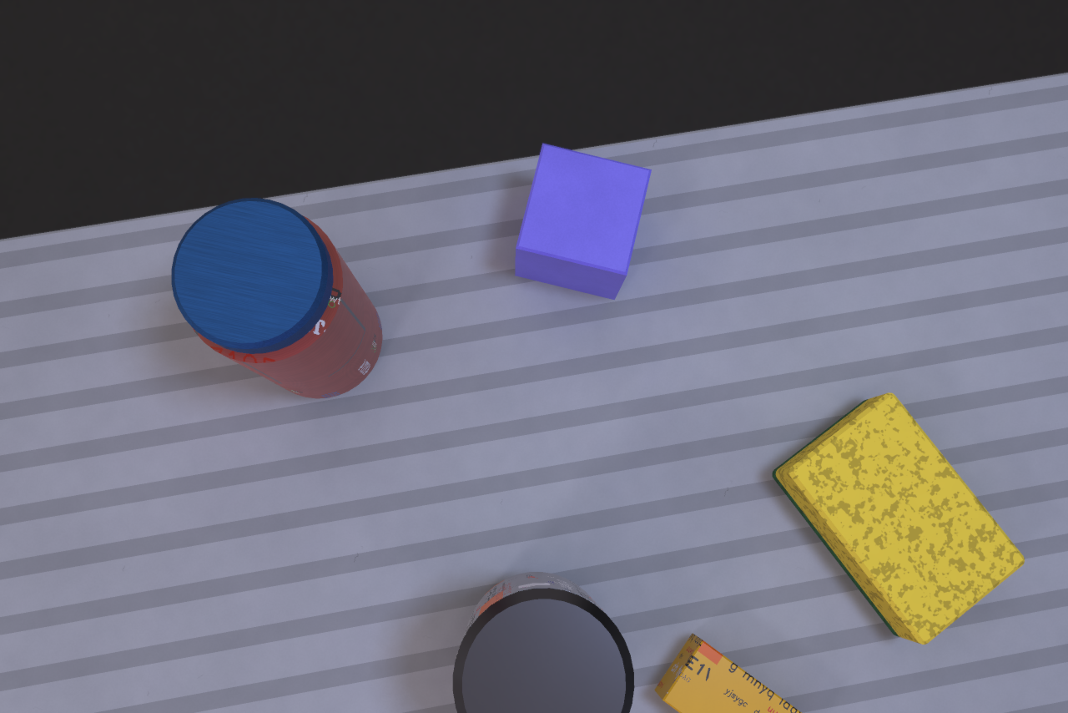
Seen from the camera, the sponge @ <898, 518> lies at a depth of 463mm.
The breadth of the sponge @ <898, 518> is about 74mm.
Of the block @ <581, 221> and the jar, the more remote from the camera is the block.
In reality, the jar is 64mm wide.
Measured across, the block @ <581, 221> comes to 56mm.
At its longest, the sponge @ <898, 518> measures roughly 110mm.
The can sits 375mm from the camera.
